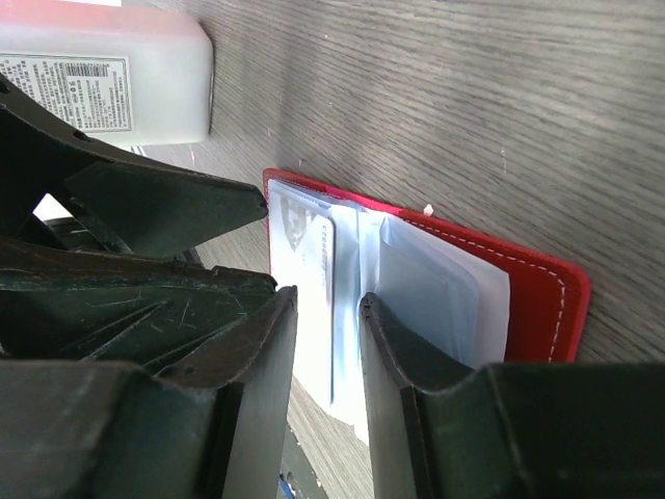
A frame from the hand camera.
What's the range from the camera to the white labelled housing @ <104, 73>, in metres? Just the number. 0.225
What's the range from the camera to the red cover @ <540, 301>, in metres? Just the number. 0.093
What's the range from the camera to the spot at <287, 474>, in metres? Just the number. 0.286
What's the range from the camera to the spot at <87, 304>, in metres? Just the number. 0.121
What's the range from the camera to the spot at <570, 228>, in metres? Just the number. 0.085
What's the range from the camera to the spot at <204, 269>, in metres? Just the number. 0.133
